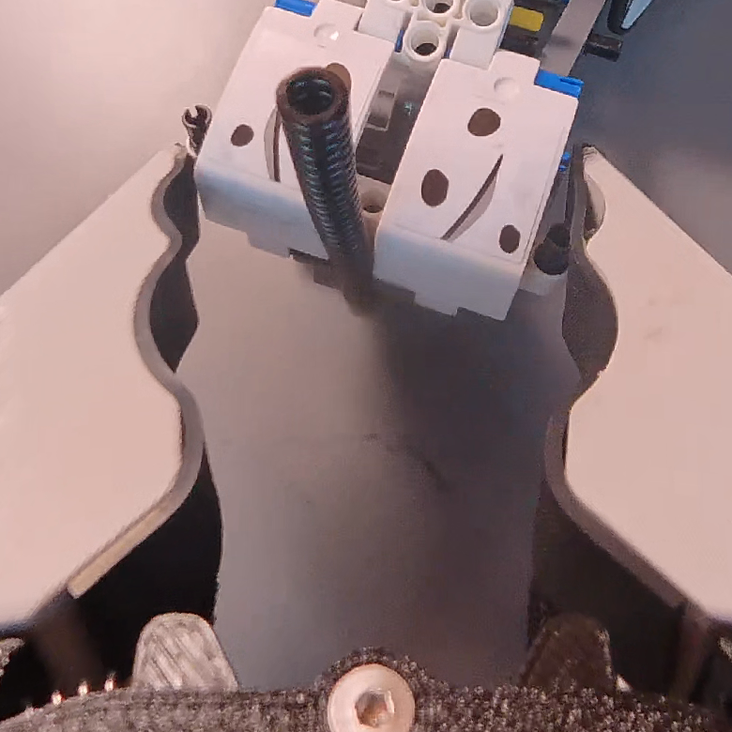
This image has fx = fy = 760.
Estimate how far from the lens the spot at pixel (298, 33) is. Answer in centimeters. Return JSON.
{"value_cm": 12.4}

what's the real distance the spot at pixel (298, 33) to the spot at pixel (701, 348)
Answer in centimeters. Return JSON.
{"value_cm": 8.4}

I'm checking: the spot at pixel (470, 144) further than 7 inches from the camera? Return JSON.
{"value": false}

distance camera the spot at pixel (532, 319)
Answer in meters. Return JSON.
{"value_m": 0.187}

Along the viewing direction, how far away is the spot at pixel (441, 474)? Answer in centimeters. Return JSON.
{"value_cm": 17.9}

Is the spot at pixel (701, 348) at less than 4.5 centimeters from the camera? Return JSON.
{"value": false}

